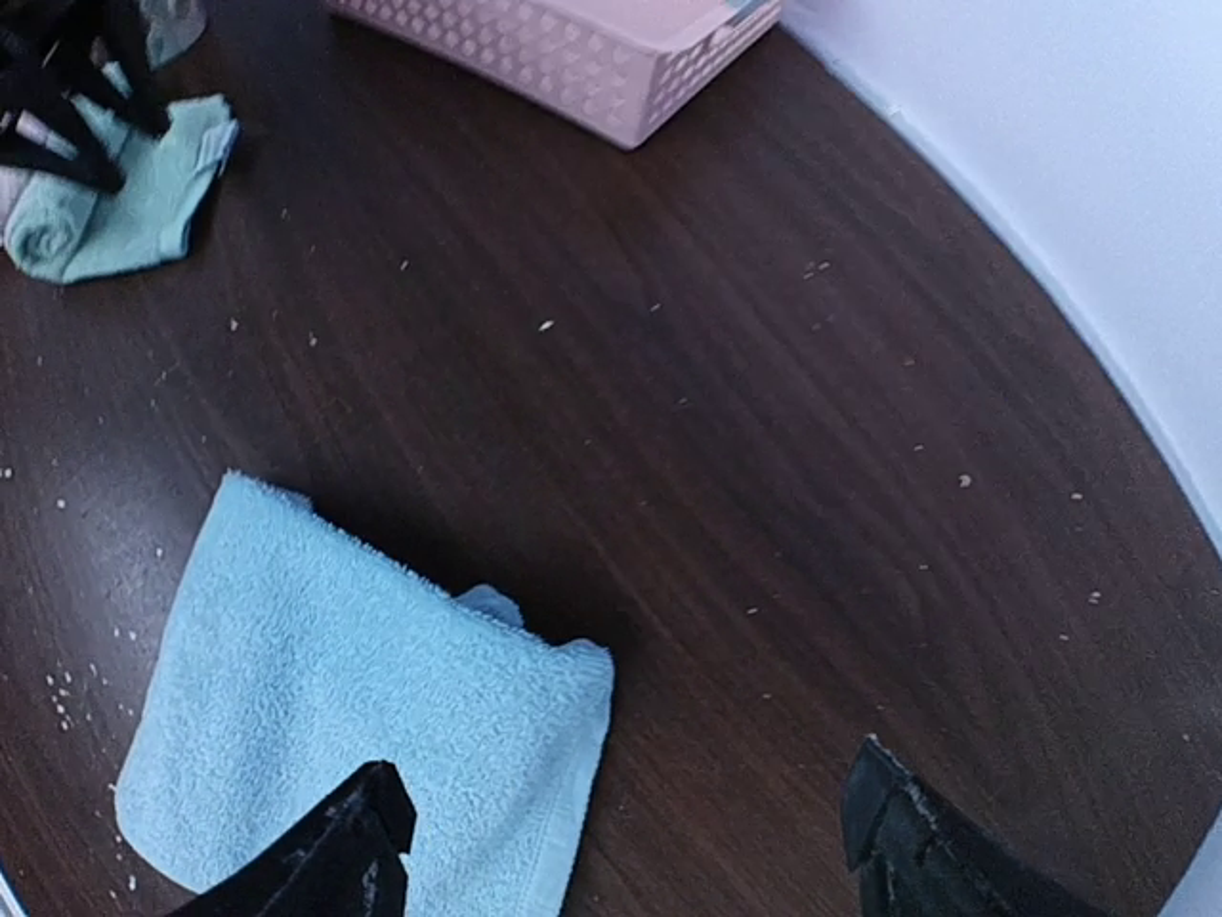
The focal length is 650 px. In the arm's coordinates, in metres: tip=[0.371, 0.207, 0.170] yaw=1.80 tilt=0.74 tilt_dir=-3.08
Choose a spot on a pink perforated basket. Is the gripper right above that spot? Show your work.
Pink perforated basket: pixel (617, 65)
Spot straight below the gripper: (577, 724)
Gap right in the picture ≈ 0.016 m
Gap up in the picture ≈ 0.291 m
Picture right, in the arm's axes = (cos(yaw), sin(yaw)) = (cos(1.80), sin(1.80)) = (-0.227, 0.974)
Picture up, in the arm's axes = (-sin(yaw), cos(yaw)) = (-0.974, -0.227)
Move = gap right × picture right + gap up × picture up = 0.016 × (-0.227, 0.974) + 0.291 × (-0.974, -0.227) = (-0.287, -0.050) m
Target = tip + move = (0.371, 0.207) + (-0.287, -0.050) = (0.084, 0.157) m
Distance to move = √((-0.287)² + (-0.050)²) = 0.291 m
Lined up (within 0.02 m)? 0.291 ≥ 0.02, so no
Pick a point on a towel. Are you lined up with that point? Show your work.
Towel: pixel (312, 660)
Spot straight below the gripper: (577, 724)
Gap right in the picture ≈ -0.099 m
Gap up in the picture ≈ 0.020 m
Picture right, in the arm's axes = (cos(yaw), sin(yaw)) = (cos(1.80), sin(1.80)) = (-0.227, 0.974)
Picture up, in the arm's axes = (-sin(yaw), cos(yaw)) = (-0.974, -0.227)
Move = gap right × picture right + gap up × picture up = -0.099 × (-0.227, 0.974) + 0.020 × (-0.974, -0.227) = (0.003, -0.101) m
Target = tip + move = (0.371, 0.207) + (0.003, -0.101) = (0.374, 0.106) m
Distance to move = √(0.003² + (-0.101)²) = 0.101 m
Lined up (within 0.02 m)? 0.101 ≥ 0.02, so no
